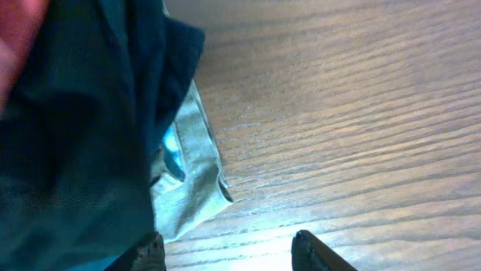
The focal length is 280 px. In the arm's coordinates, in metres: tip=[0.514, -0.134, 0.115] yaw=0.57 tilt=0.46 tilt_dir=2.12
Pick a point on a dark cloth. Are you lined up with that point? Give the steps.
Dark cloth: pixel (50, 207)
Going straight down, the gripper lands at: (225, 200)
Offset right in the image ≈ -0.074 m
Offset up in the image ≈ 0.007 m (as if seen from straight overhead; perspective puts the point's pixel below the landing spot)
Image right, in the arm's axes = (cos(yaw), sin(yaw)) = (cos(0.57), sin(0.57)) = (0.842, 0.540)
Image up, in the arm's axes = (-sin(yaw), cos(yaw)) = (-0.540, 0.842)
Move = offset right × image right + offset up × image up = -0.074 × (0.842, 0.540) + 0.007 × (-0.540, 0.842) = (-0.066, -0.034) m
Goal = tip + move = (0.514, -0.134) + (-0.066, -0.034) = (0.448, -0.168) m
Length of the move = √((-0.066)² + (-0.034)²) = 0.074 m
Lined up (within 0.02 m)? 0.074 ≥ 0.02, so no
